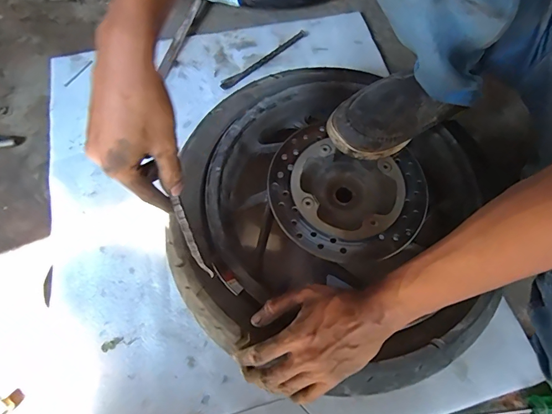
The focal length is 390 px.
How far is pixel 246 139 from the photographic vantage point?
595mm

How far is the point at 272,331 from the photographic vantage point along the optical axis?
1.477 feet

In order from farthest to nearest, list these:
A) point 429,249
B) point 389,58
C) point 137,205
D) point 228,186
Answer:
point 389,58 → point 137,205 → point 228,186 → point 429,249

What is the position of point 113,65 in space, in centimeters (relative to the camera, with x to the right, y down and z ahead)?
(-12.8, -11.3, 30.8)

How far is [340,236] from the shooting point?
490 mm

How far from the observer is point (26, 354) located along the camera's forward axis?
1.888 feet

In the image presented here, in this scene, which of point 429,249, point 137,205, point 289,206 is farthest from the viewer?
point 137,205

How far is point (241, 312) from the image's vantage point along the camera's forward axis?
46.0 centimetres

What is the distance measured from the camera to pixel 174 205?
415 millimetres

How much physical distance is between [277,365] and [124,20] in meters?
0.352

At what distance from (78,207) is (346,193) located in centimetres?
42.4

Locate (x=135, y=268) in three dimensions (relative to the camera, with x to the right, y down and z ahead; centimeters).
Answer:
(-21.2, 9.2, 61.3)

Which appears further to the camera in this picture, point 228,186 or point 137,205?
point 137,205

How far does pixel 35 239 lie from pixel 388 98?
578mm

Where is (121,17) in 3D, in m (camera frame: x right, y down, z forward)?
(-0.119, -0.147, 0.298)

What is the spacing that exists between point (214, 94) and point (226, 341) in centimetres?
45.4

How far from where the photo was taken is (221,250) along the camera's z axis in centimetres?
48.9

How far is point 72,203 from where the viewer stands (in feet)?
2.109

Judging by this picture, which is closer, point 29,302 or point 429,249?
point 429,249

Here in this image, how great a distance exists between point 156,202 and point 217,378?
0.285m

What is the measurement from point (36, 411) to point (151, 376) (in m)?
0.149

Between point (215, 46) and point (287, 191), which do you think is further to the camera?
point (215, 46)

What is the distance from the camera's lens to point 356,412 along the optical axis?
0.515 metres
